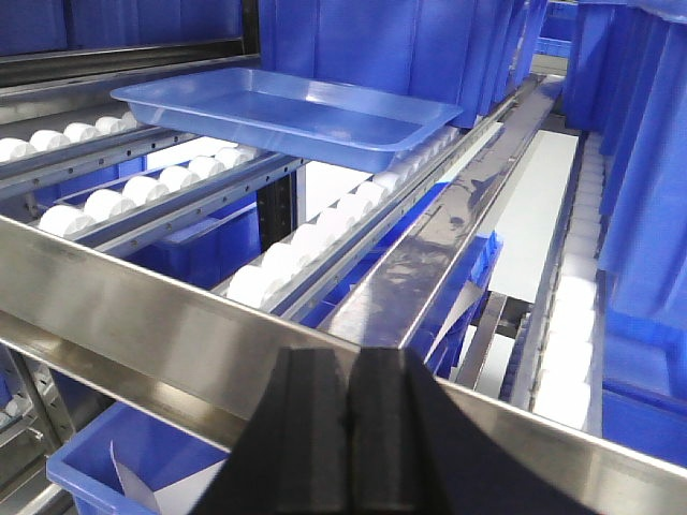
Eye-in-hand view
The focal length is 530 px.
[request] Work out which of the point at (x=574, y=102) and the point at (x=589, y=163) is closer to the camera.
[reply] The point at (x=589, y=163).
[request] How far from the camera would you say the point at (x=640, y=195) is?
[reply] Roughly 30.9 centimeters.
[request] how far the blue tray at pixel (x=283, y=113) from the point at (x=573, y=371)
[reply] Roughly 47.9 centimeters.
